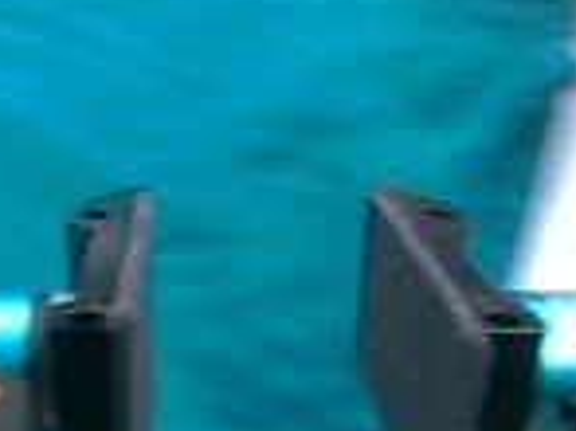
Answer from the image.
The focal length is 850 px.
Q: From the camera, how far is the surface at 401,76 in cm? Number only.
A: 24.5
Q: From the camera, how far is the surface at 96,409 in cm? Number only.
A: 7.6
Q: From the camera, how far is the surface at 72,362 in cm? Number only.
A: 7.5
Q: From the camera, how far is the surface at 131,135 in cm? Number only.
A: 19.2
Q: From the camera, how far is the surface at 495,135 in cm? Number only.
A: 24.1
